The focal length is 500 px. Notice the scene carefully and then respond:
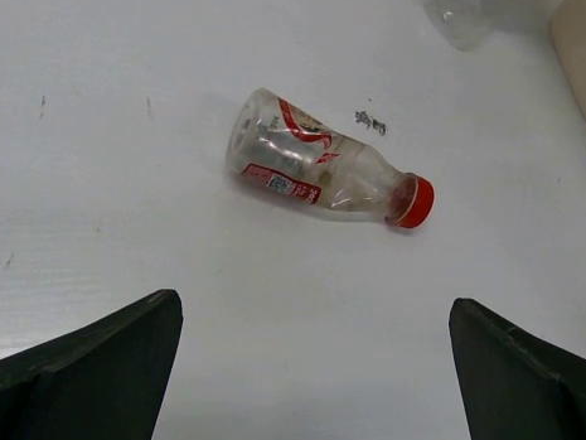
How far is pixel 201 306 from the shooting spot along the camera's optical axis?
1.030ft

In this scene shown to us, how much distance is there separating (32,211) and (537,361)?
29.4 cm

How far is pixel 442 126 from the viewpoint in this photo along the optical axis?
17.17 inches

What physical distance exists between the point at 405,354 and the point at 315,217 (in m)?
0.119

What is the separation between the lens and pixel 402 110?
0.427 m

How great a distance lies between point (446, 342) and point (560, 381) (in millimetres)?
300

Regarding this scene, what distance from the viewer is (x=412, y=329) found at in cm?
35.6

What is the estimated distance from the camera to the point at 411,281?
1.213ft

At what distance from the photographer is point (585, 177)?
479 mm

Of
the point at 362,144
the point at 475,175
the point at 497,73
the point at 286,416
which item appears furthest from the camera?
the point at 497,73

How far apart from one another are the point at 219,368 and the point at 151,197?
0.118 meters

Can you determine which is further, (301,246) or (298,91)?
(298,91)

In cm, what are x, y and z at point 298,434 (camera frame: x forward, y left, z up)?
(30.5, -0.3, -13.5)

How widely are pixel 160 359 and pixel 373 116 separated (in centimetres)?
32.1

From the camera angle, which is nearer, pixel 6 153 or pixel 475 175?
pixel 6 153

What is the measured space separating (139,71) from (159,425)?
0.770ft

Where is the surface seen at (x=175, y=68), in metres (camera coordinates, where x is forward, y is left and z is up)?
(0.368, 0.083, 0.108)

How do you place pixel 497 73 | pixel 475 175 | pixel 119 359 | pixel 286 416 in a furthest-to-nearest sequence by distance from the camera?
pixel 497 73 > pixel 475 175 > pixel 286 416 > pixel 119 359

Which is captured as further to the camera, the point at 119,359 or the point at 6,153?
the point at 6,153

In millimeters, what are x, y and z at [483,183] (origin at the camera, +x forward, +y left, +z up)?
(429, -169, 33)

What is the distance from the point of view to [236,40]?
0.394 metres

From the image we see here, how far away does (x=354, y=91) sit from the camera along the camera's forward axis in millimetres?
416

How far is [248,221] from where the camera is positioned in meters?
0.345
